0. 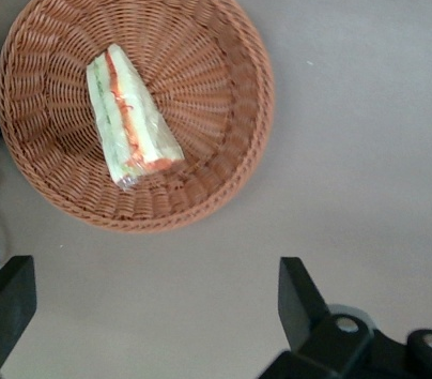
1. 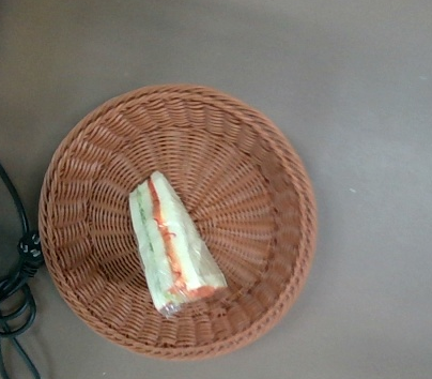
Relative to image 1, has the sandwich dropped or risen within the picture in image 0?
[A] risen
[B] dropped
A
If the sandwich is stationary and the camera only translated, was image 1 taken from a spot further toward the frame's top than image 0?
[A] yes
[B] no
A
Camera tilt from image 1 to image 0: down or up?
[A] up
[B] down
B
